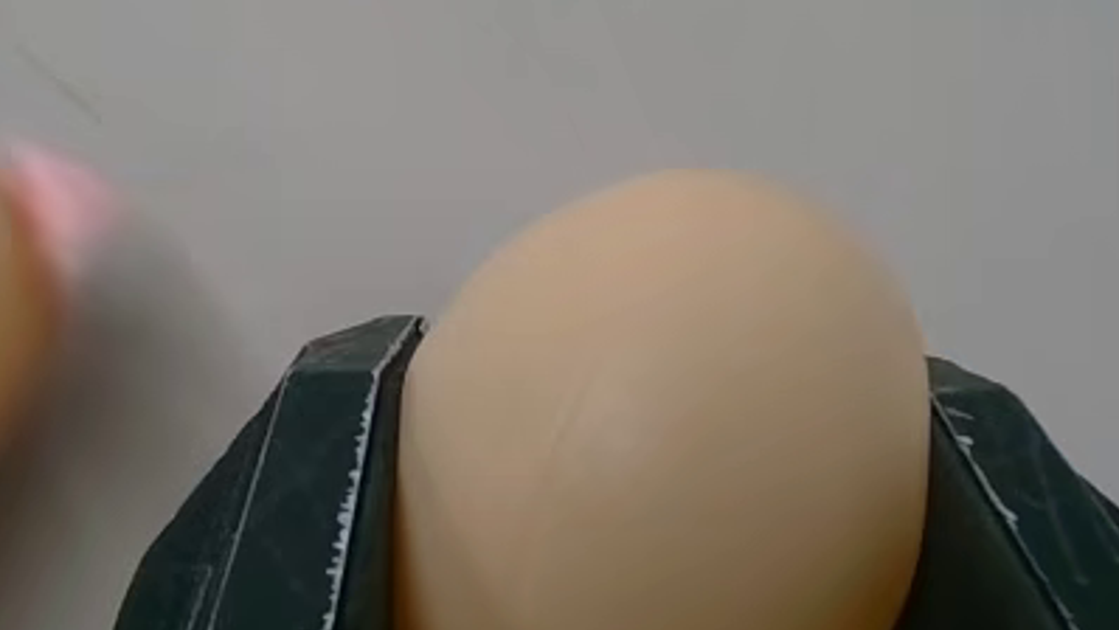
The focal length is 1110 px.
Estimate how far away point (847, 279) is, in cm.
7.9
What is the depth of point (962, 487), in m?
0.069
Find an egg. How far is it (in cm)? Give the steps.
Location: (659, 465)
Endpoints: (397, 497), (923, 497)
Size in pixels = 923 - 397 = 526 px
True size ≈ 3.4 cm
Distance from the camera = focal length × true size / size in pixels = 1110 × 3.4 / 526 = 7.2 cm
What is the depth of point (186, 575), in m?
0.063
